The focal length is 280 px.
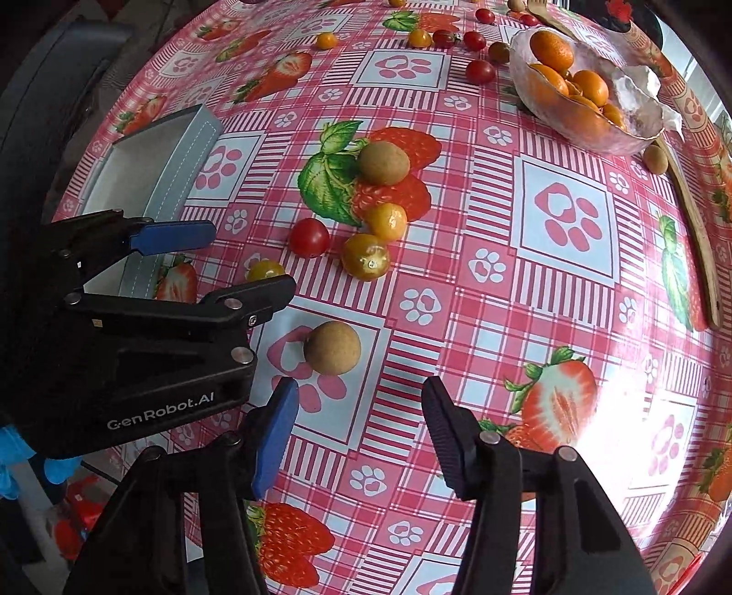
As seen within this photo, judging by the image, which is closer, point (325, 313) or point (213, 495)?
point (213, 495)

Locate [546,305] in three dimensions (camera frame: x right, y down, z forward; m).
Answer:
(0.097, -0.004, 0.122)

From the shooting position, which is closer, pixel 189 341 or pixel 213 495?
pixel 213 495

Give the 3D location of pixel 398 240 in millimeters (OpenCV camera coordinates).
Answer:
(21, -37, 144)

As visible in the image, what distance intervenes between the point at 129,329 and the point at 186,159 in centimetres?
17.5

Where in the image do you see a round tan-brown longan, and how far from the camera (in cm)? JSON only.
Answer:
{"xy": [333, 348], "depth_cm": 12.0}

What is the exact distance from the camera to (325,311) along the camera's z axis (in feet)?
0.480

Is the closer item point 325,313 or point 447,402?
point 447,402

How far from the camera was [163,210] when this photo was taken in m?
0.166

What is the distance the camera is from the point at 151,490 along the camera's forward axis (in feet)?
0.163

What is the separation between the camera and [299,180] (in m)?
0.164

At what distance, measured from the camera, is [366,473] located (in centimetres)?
12.9

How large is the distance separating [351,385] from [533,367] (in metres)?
0.093

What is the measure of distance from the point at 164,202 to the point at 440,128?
0.204m

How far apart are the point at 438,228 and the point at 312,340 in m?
0.086

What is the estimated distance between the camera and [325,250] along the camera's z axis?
0.144 m

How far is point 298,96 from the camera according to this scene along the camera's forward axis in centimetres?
18.1

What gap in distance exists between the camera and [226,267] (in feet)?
0.545
